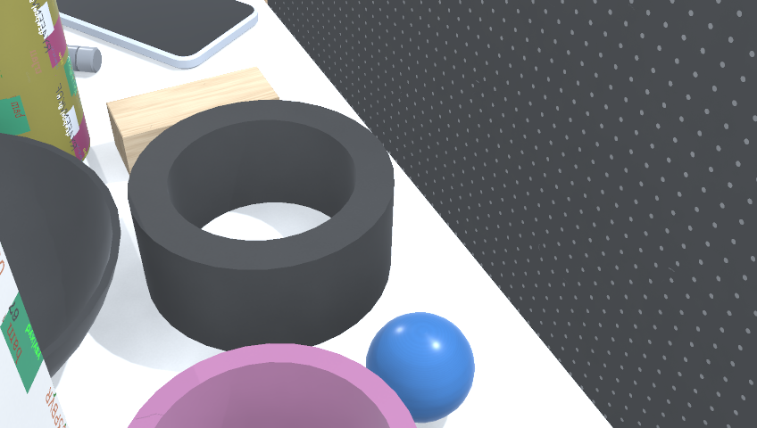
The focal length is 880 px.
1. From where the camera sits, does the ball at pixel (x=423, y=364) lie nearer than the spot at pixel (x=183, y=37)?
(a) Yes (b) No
(a)
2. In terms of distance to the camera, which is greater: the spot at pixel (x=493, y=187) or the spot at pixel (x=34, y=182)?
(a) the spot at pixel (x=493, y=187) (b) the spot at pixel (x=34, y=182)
(a)
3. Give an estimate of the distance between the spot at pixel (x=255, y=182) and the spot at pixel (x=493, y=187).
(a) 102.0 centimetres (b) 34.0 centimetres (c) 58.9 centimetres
(c)
